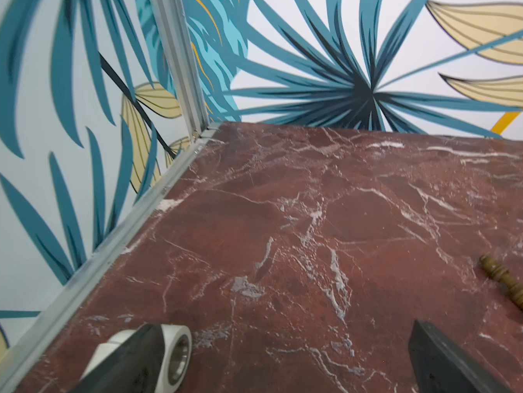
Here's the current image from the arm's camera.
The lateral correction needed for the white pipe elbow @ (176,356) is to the left.
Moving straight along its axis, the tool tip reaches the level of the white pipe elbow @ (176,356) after 0.051 meters.
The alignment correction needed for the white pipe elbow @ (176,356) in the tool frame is 0.077 meters left and 0.096 meters down.
